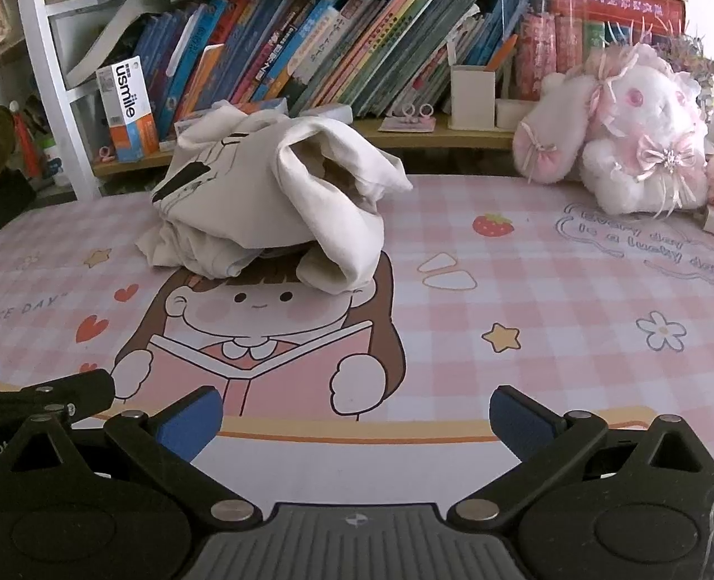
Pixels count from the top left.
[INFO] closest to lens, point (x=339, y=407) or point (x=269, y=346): point (x=339, y=407)
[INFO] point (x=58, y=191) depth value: 23.2 in
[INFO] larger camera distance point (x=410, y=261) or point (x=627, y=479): point (x=410, y=261)
